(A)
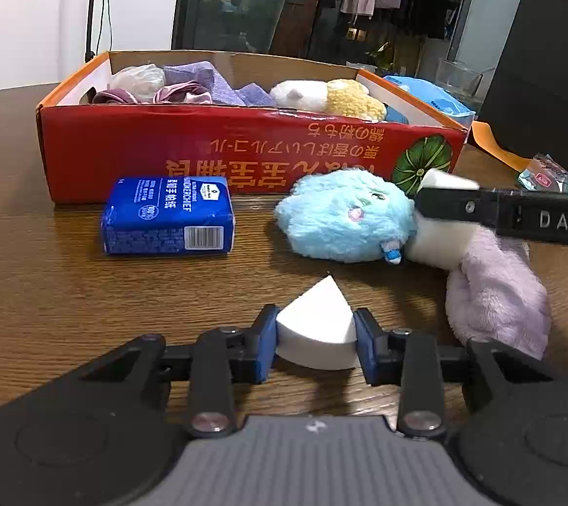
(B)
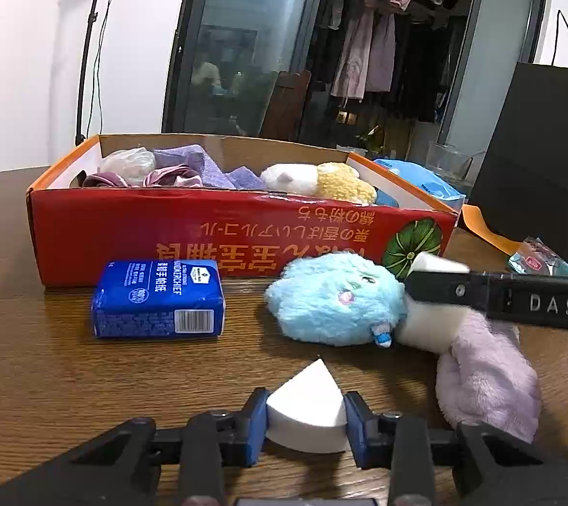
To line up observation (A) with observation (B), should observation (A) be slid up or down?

down

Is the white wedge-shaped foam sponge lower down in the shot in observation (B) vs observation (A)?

yes

